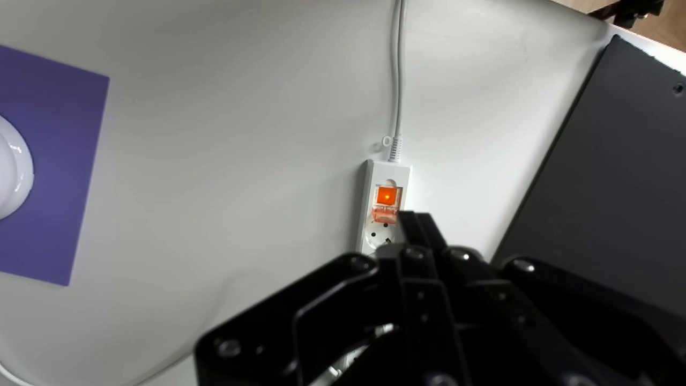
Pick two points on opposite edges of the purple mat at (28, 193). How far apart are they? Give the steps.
True size ≈ 25.6 cm
Edge pixels: (13, 274), (55, 61)
Size in pixels = √((55 - 13)² + (274 - 61)²) = 217 px
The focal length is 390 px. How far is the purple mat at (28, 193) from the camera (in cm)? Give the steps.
Distance from the camera = focal length · true size / size in pixels = 390 · 25.6 / 217 = 46.0 cm
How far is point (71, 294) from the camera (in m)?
0.48
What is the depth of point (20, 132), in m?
0.44
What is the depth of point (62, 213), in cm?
46.1
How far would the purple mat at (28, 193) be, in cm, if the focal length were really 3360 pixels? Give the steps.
Distance from the camera = focal length · true size / size in pixels = 3360 · 25.6 / 217 = 396.4 cm
